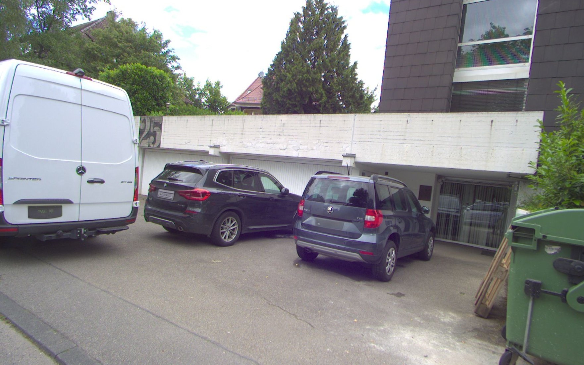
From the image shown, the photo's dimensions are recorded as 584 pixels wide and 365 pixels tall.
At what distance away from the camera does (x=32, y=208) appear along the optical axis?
4386 mm

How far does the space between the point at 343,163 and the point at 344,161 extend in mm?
827

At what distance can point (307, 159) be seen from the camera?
10.4 metres

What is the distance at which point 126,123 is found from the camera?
544 cm

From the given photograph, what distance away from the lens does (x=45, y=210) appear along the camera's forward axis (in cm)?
450

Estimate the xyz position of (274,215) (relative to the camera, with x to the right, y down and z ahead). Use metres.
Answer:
(-0.41, 0.77, 7.88)

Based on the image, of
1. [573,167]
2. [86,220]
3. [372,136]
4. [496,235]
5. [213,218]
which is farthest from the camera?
[496,235]

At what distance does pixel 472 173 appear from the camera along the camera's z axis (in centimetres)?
847

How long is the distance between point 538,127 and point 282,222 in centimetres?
553

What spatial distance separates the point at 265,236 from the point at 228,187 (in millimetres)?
2185

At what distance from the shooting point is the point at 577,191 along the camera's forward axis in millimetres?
3519

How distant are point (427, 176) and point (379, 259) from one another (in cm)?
622

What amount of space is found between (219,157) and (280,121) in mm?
3498

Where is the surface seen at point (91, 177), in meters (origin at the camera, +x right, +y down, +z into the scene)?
(-2.96, -0.07, 4.94)

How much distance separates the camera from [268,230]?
7807mm

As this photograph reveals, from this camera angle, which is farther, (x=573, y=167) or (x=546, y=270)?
(x=573, y=167)

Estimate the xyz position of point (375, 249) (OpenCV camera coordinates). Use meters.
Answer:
(1.29, 0.99, 4.93)

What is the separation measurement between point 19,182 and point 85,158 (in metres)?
0.82

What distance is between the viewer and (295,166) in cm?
1109

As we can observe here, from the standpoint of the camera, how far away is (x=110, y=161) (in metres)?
5.19

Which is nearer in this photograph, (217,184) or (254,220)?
(217,184)

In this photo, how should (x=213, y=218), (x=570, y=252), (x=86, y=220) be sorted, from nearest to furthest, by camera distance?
(x=570, y=252) < (x=86, y=220) < (x=213, y=218)

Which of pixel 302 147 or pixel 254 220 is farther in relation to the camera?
pixel 302 147
